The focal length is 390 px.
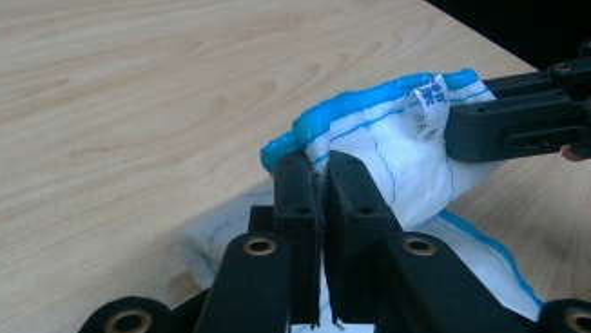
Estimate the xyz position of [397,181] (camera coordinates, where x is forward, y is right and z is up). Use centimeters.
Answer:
(11.7, 3.0, -0.5)

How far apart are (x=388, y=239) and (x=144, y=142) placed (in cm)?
17.8

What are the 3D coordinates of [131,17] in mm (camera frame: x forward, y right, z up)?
(296, -125, 114)

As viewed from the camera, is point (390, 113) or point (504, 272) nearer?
point (390, 113)

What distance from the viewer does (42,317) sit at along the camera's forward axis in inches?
5.75

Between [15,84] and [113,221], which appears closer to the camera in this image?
[113,221]

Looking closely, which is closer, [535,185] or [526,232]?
[526,232]

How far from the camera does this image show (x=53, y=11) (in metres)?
0.28

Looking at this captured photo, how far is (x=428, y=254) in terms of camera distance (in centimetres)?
6.8

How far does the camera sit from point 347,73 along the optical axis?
316mm

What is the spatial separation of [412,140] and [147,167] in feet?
0.45

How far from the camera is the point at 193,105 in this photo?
0.25 m

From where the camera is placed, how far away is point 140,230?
0.18 metres

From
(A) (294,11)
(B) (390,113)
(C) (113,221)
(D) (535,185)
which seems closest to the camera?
(B) (390,113)

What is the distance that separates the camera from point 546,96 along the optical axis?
5.53 inches

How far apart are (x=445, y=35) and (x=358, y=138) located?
0.35 metres

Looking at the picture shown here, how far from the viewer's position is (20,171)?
0.19m

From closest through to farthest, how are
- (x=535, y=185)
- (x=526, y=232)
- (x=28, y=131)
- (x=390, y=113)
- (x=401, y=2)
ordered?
(x=390, y=113) < (x=28, y=131) < (x=526, y=232) < (x=535, y=185) < (x=401, y=2)

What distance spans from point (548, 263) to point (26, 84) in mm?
322

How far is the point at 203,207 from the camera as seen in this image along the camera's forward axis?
0.650 ft

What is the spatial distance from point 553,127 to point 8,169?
0.23 metres

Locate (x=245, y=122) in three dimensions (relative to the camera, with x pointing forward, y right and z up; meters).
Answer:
(0.248, -0.032, 0.028)

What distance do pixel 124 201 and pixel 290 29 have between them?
0.713 ft
